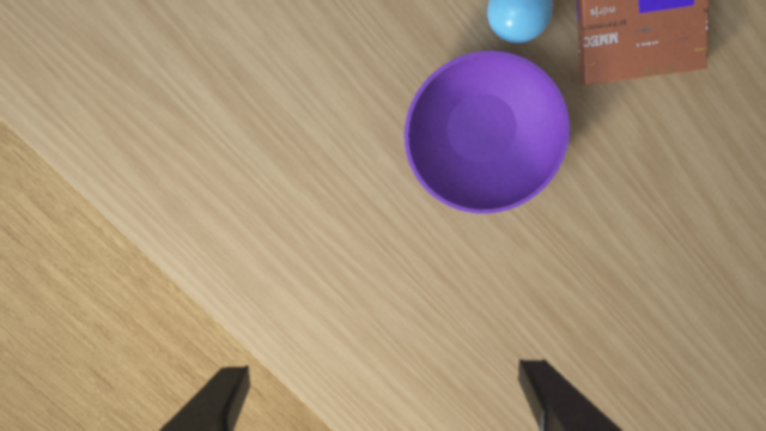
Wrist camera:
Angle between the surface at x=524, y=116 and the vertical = 65 degrees
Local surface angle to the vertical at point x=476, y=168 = 66 degrees
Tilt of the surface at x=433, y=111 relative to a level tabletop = 31 degrees
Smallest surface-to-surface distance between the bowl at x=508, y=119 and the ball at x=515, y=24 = 0.8cm
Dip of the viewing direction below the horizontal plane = 71 degrees
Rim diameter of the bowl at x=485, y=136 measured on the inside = 10.1cm
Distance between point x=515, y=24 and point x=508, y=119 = 7.1cm
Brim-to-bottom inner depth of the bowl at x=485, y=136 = 3.0cm
